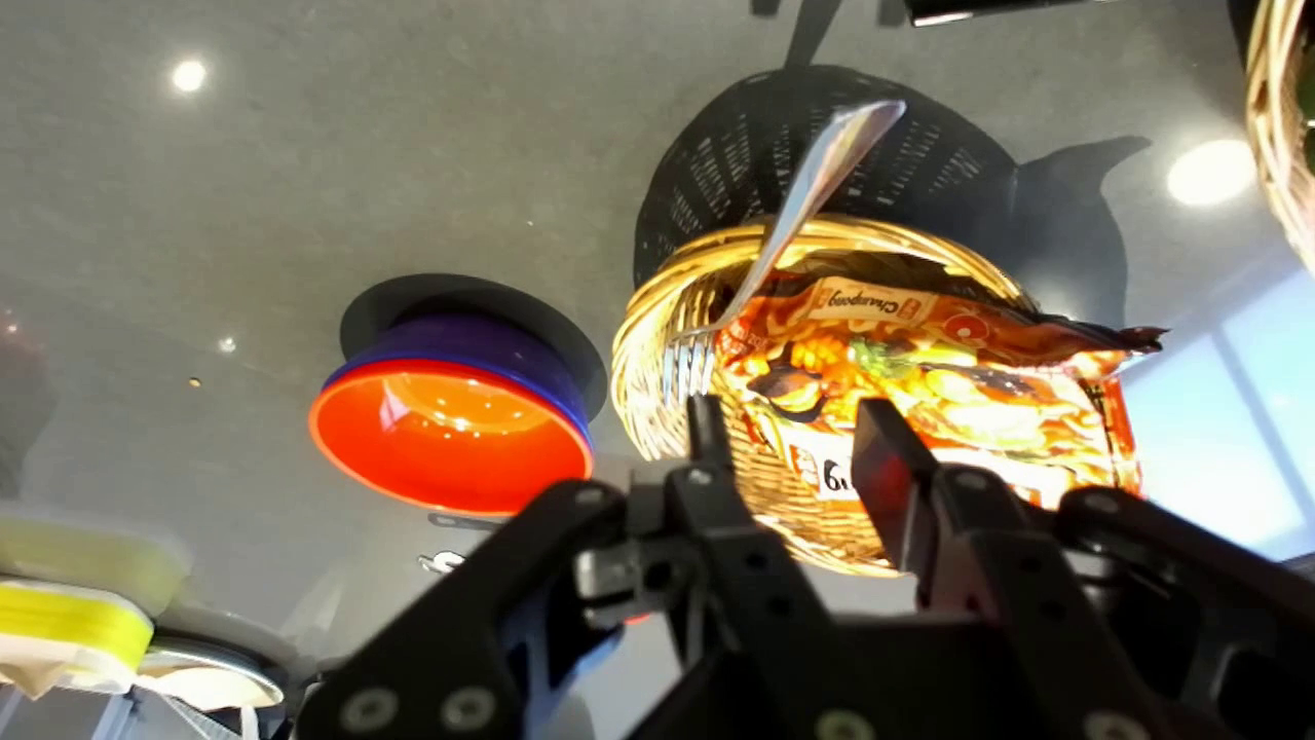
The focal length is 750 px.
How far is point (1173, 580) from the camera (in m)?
0.105
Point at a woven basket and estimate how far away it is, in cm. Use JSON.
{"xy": [828, 535], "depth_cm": 36.7}
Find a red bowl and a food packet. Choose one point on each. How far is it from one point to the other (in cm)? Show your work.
Red bowl: at (431, 428), depth: about 42.9 cm
Food packet: at (992, 373), depth: about 24.7 cm
Offset in the image plane: about 24.0 cm
Depth offset = 42.9 - 24.7 = 18.2 cm
Straight-line distance = sqrt(offset in the image plane^2 + depth offset^2) = sqrt(24.0^2 + 18.2^2) = 30.1 cm
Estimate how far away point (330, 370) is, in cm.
43.1
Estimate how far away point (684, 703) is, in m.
0.083
